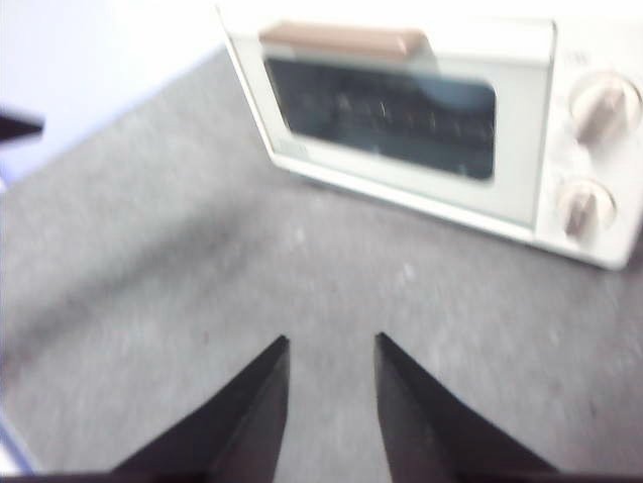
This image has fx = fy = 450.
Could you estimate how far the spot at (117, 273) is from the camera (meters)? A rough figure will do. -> About 0.50 meters from the camera.
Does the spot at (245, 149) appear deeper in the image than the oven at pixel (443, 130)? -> Yes
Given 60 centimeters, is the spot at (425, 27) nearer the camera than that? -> Yes
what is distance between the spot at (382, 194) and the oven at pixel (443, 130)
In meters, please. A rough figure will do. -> approx 0.11 meters
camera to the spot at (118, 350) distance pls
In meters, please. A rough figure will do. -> I'd estimate 0.42 meters.
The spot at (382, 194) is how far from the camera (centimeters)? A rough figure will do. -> Around 44 centimeters.
